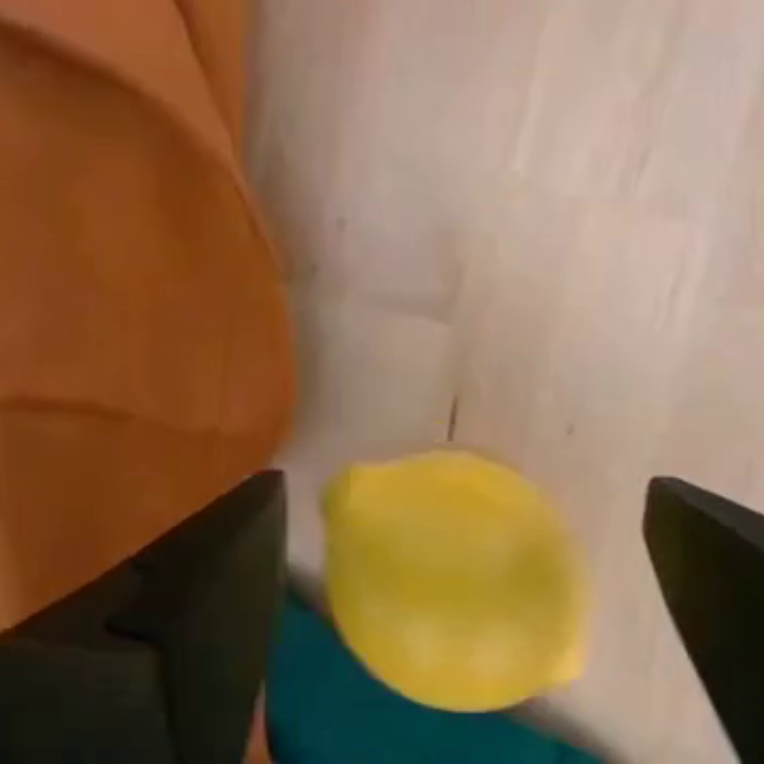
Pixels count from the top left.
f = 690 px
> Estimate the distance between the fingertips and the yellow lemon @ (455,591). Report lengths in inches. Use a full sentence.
The distance separating the yellow lemon @ (455,591) from the fingertips is 0.6 inches.
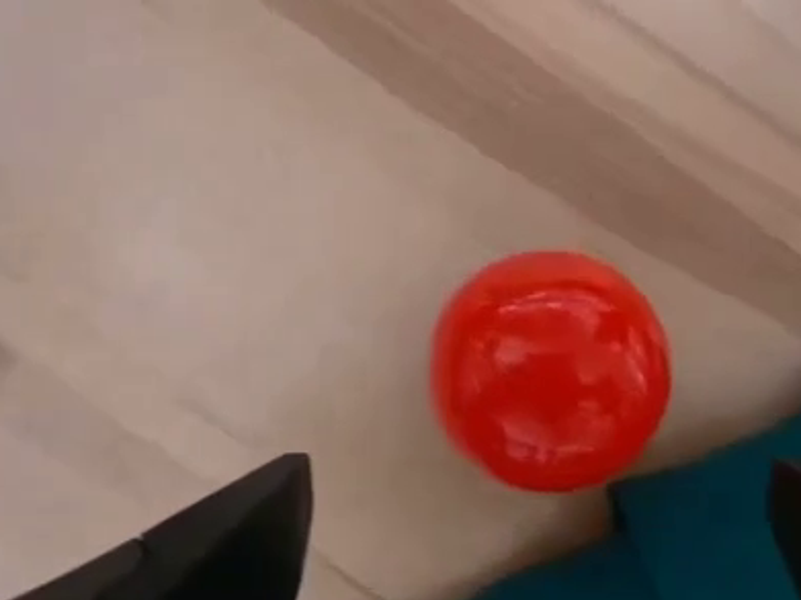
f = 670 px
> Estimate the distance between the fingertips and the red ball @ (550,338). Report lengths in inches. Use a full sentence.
The distance separating the red ball @ (550,338) from the fingertips is 1.7 inches.
